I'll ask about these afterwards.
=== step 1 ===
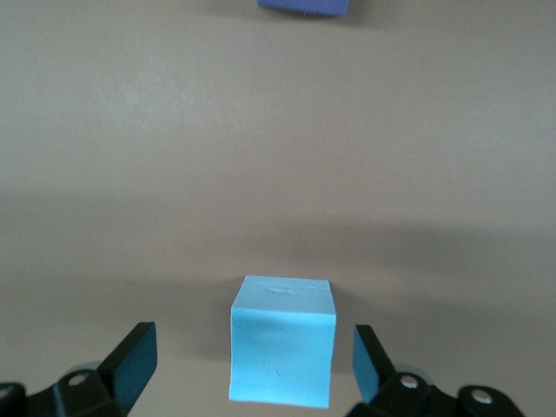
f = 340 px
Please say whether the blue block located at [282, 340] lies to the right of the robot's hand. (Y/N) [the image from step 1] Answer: Y
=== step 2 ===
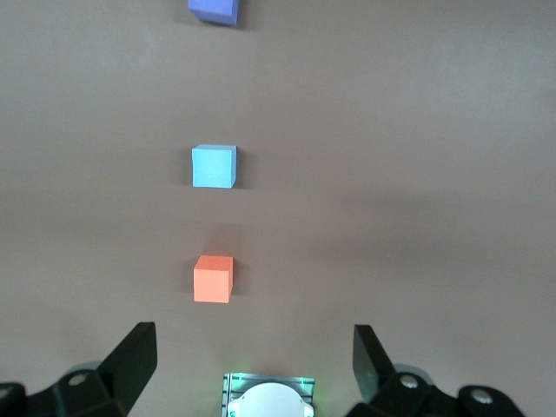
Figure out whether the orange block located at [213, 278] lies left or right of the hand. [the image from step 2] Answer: I'm going with left.
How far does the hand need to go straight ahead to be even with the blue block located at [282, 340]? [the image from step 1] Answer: Approx. 27 millimeters.
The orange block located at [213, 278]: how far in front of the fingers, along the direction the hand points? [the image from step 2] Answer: 405 millimeters more.
